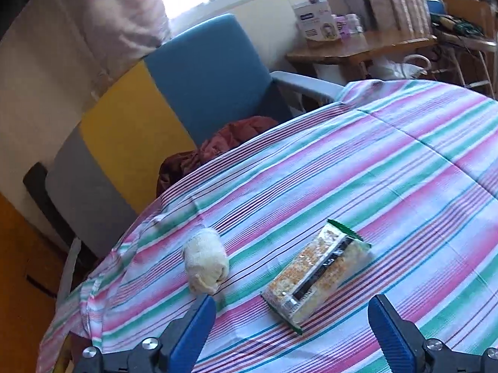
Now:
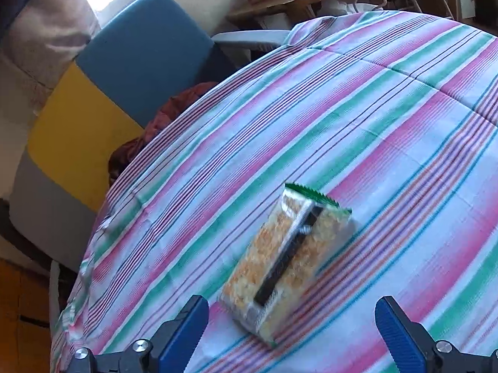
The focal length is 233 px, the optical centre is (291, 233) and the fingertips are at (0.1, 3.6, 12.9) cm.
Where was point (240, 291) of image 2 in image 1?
[282, 288]
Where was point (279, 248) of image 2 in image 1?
[317, 261]
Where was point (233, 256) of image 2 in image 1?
[278, 265]
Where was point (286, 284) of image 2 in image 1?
[319, 287]
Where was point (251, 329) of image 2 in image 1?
[285, 316]
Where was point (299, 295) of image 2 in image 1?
[324, 298]
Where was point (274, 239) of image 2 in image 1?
[315, 255]
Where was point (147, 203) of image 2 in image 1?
[203, 210]
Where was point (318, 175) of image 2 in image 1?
[351, 218]
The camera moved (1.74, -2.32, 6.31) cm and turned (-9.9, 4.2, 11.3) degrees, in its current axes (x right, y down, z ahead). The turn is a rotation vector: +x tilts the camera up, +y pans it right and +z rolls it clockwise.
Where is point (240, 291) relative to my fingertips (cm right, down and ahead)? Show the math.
Match in image 1: (282, 288)
Lens distortion: small
Corrected for the turn = (282, 288) rotated by (9.9, -4.2, -11.3) degrees = (272, 249)
Parallax in y = 249 - 291 = -42 px
Pixels from centre = 249 - 233 = 16 px
Depth = (focal length * move down - pixels from centre * move ahead) / parallax = (233 * (-2.32) - 16 * 6.31) / (-42) = (-540.56 - 100.96) / (-42) = -641.52 / (-42) = 15.3 cm
Right of the camera ≈ -3.5 cm
Down from the camera ≈ 4.0 cm
Offset = (right, down, depth) - fingertips = (-3.5, 4.0, 15.3) - (0.1, 3.6, 12.9) = (-3.6, 0.4, 2.4) cm
Between the fingers? no
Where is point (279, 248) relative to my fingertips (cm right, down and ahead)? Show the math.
Match in image 1: (317, 261)
Lens distortion: small
Corrected for the turn = (317, 261) rotated by (9.9, -4.2, -11.3) degrees = (301, 217)
Parallax in y = 217 - 248 = -31 px
Pixels from centre = 217 - 233 = -16 px
Depth = (focal length * move down - pixels from centre * move ahead) / parallax = (233 * (-2.32) - (-16) * 6.31) / (-31) = (-540.56 - (-100.96)) / (-31) = -439.6 / (-31) = 14.2 cm
Right of the camera = (x - centre x) * depth / focal length = (279 - 291) * 14.2 / 233 = -0.7 cm
Down from the camera = (y - centre y) * depth / focal length = (248 - 233) * 14.2 / 233 = 0.9 cm
Offset = (right, down, depth) - fingertips = (-0.7, 0.9, 14.2) - (0.1, 3.6, 12.9) = (-0.8, -2.7, 1.3) cm
Between the fingers? no
